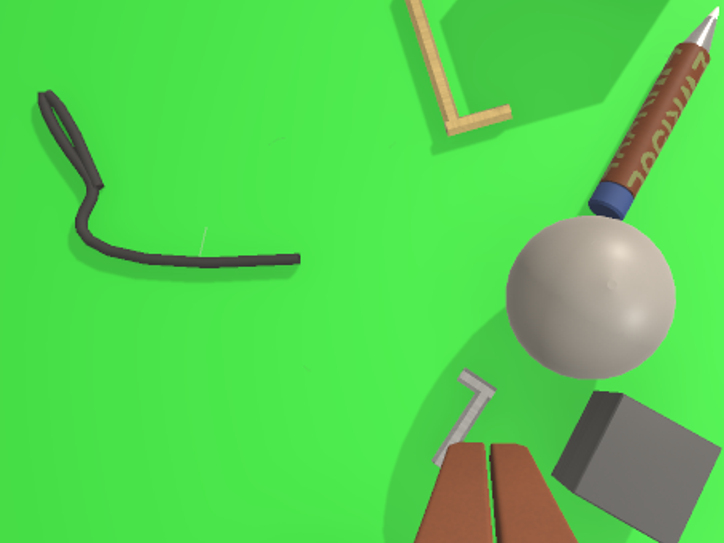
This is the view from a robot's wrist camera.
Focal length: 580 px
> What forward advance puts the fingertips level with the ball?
around 7 cm
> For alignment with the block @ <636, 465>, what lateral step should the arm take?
5 cm right
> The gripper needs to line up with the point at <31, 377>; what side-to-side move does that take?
17 cm left
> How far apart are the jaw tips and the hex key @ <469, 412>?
around 11 cm
